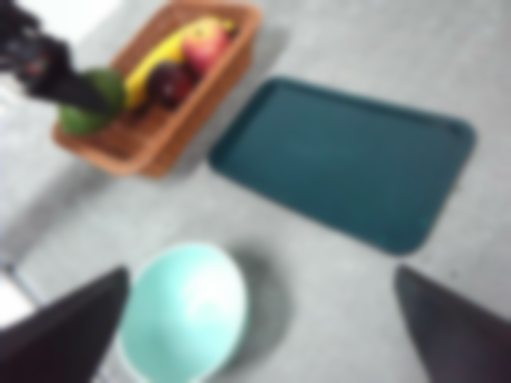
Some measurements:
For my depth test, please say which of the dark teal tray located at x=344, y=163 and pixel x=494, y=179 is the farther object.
Between the dark teal tray located at x=344, y=163 and pixel x=494, y=179, the one lying at greater depth is the dark teal tray located at x=344, y=163.
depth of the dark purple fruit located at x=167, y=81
The dark purple fruit located at x=167, y=81 appears at a camera distance of 46.8 cm.
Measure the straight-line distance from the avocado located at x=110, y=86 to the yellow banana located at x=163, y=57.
The yellow banana located at x=163, y=57 lies at a distance from the avocado located at x=110, y=86 of about 11.9 cm.
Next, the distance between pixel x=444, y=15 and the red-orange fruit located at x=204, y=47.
The vector from pixel x=444, y=15 to the red-orange fruit located at x=204, y=47 has a length of 31.1 cm.
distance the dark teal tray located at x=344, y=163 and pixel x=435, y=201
The distance from the dark teal tray located at x=344, y=163 to pixel x=435, y=201 is 9.8 cm.
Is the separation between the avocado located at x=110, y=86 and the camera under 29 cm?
no
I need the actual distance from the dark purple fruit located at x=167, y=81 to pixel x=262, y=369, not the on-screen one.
The dark purple fruit located at x=167, y=81 and pixel x=262, y=369 are 35.6 cm apart.
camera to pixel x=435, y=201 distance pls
By my estimate, pixel x=435, y=201 is 33.5 cm from the camera.
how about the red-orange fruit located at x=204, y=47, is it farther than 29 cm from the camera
yes
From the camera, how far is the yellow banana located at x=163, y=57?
The yellow banana located at x=163, y=57 appears at a camera distance of 51.9 cm.
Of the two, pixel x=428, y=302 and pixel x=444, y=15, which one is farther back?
Between pixel x=444, y=15 and pixel x=428, y=302, the one that lies farther from the camera is pixel x=444, y=15.
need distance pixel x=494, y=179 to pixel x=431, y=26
The real-world distance between pixel x=494, y=179 and pixel x=431, y=26 is approximately 23.3 cm.
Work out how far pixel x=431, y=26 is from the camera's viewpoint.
From where the picture was taken, pixel x=431, y=26 is about 45.9 cm away.
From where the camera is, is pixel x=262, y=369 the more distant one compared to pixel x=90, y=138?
no
